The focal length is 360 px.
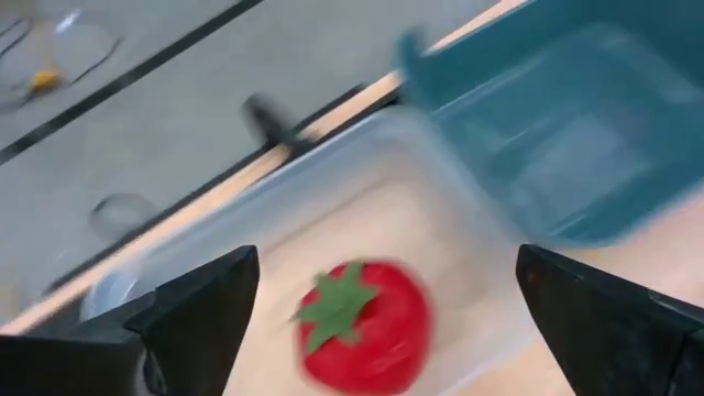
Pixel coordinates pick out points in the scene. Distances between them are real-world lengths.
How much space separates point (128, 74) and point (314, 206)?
1581 mm

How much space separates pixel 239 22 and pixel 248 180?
1467 millimetres

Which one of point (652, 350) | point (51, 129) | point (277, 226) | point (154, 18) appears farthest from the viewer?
point (154, 18)

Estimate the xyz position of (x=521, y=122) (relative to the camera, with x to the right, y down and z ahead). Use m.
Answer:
(0.116, -0.055, 0.247)

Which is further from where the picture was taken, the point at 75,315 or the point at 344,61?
the point at 344,61

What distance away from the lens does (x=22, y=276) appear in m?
1.155

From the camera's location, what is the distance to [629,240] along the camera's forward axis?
0.214m

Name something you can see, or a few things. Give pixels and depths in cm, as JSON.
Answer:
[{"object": "red tomato", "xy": [363, 323], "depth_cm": 15.8}, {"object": "pale bin", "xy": [462, 209], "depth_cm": 23.0}]

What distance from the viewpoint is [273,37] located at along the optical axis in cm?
140.5

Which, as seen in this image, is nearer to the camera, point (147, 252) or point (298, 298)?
point (147, 252)

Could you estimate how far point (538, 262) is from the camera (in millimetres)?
96

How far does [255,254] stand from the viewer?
0.343 ft

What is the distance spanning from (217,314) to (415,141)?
134 mm

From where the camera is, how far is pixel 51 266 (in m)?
1.157

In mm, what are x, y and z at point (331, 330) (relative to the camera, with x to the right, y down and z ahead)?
(-11, 57, 157)

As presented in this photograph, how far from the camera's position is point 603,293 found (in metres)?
0.074

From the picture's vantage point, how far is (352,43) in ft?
4.429

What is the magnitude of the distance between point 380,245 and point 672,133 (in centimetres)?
20.6
